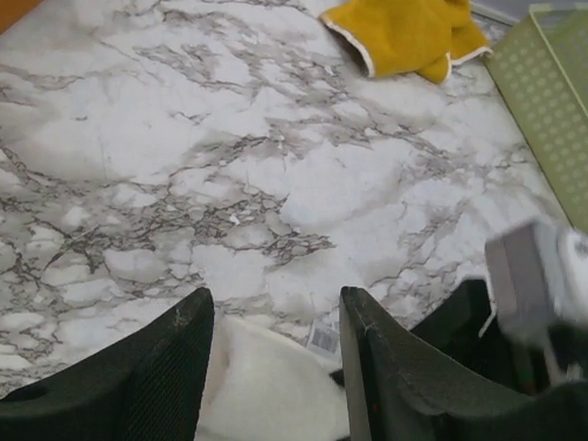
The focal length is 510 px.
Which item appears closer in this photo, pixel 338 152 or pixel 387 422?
pixel 387 422

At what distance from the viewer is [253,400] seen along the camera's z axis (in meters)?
0.262

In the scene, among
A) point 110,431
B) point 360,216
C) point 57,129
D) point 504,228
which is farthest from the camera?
point 504,228

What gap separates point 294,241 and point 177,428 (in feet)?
1.005

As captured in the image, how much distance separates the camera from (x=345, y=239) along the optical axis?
0.434 metres

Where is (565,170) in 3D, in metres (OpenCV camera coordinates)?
(0.337, -0.062, 0.624)

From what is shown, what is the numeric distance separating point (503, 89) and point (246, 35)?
14.66 inches

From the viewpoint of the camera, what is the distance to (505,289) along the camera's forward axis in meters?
0.184

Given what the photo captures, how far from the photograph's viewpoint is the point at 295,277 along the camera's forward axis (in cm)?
39.4

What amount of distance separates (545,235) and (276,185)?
26.1 cm

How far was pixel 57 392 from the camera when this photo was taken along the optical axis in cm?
7.3

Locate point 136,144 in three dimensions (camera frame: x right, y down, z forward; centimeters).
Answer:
(-11.3, -5.4, 36.4)

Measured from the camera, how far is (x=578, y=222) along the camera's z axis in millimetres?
631

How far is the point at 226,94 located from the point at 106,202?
14.4 centimetres

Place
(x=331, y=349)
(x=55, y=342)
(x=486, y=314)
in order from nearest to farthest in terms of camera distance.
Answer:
(x=486, y=314)
(x=55, y=342)
(x=331, y=349)

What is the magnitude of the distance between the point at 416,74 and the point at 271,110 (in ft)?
0.721

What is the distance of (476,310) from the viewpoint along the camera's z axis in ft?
0.774

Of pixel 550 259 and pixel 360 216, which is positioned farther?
pixel 360 216

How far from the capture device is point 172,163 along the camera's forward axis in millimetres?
374

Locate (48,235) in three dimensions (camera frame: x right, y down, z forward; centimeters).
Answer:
(-15.0, 0.9, 31.1)

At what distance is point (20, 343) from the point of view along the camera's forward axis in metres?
0.282

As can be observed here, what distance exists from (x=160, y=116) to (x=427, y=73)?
33.0cm

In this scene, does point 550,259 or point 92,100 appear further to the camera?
point 92,100
